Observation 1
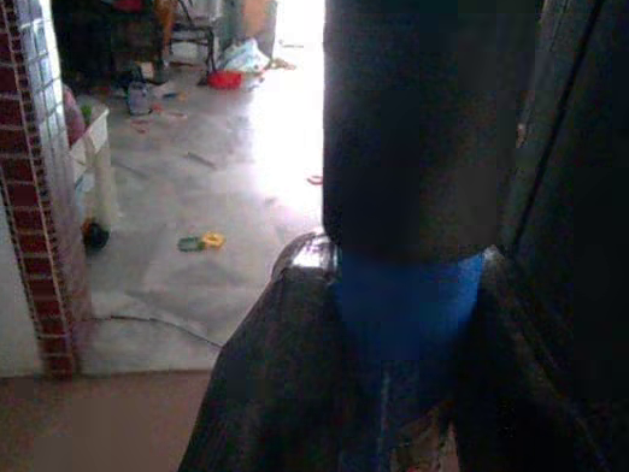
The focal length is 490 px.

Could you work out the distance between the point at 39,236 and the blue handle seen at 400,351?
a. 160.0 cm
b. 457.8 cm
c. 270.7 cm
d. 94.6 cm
d.

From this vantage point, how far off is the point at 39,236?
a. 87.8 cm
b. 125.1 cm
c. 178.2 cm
a.

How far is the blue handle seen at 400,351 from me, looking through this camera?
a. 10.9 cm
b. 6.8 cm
b.

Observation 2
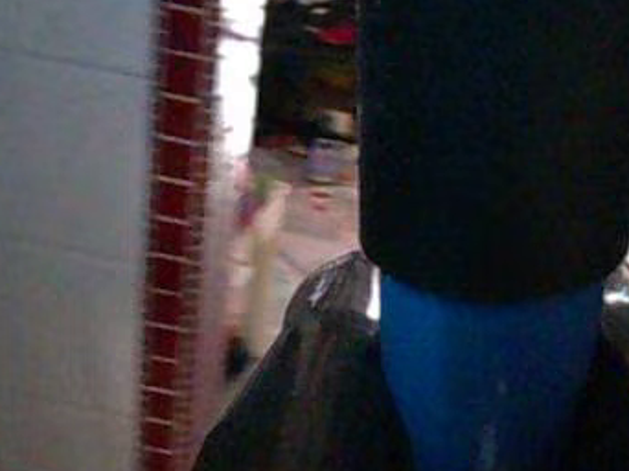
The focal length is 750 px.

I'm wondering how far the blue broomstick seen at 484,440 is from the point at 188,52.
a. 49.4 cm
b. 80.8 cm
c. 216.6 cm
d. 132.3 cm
b.

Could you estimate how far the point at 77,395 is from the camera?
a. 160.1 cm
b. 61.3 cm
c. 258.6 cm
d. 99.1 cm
d.

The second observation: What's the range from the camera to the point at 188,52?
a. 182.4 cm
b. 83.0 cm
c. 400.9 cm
b.

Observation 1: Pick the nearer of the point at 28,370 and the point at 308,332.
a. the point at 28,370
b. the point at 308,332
b.

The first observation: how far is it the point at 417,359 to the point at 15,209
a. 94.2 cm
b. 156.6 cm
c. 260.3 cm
a.

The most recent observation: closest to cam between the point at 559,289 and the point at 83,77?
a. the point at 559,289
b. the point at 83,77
a.

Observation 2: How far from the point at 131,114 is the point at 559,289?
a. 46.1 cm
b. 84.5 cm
b.

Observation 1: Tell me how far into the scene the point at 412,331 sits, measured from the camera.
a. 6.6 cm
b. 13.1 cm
a.

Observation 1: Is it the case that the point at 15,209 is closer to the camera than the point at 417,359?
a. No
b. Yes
a.

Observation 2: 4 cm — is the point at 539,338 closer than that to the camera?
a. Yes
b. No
b.

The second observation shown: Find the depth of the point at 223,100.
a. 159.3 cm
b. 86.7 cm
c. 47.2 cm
b.

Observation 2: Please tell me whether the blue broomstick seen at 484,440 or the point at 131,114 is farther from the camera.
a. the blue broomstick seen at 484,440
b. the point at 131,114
b.

